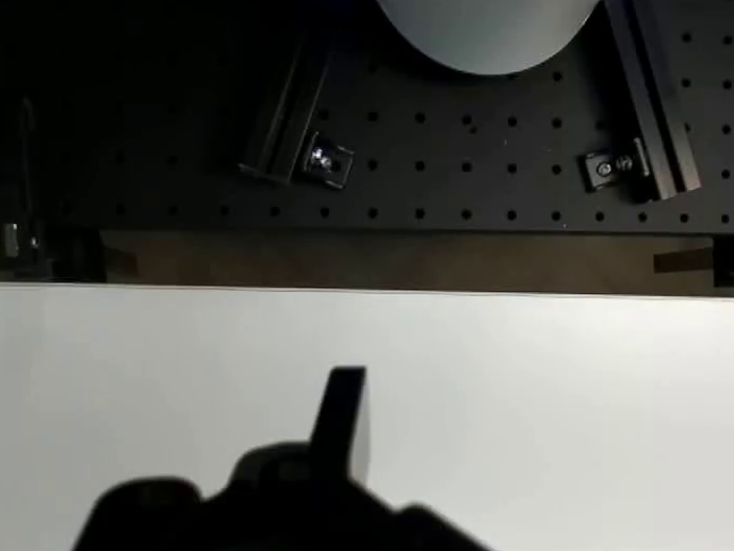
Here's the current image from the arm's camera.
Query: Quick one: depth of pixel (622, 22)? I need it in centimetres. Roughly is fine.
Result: 53 cm
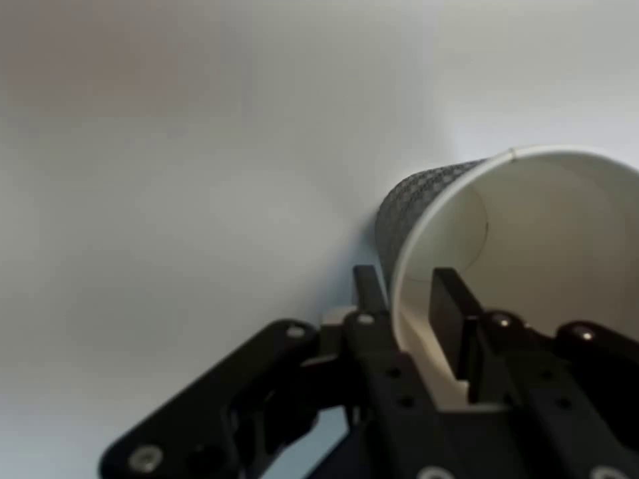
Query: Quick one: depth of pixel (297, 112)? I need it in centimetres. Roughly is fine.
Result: 24 cm
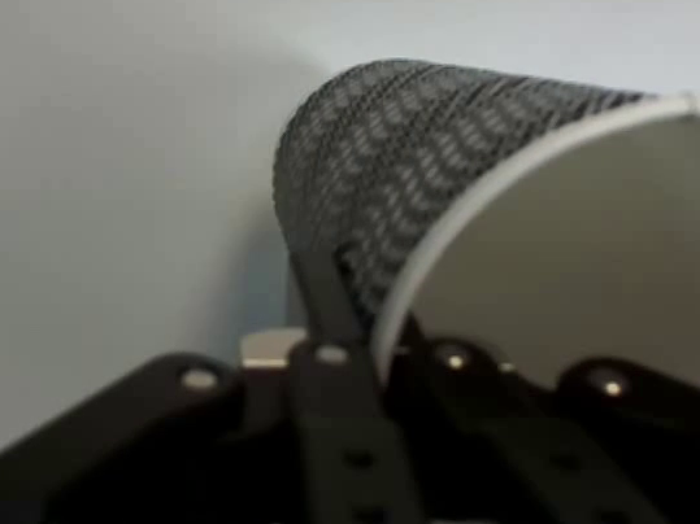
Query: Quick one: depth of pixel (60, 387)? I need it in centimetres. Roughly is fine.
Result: 29 cm
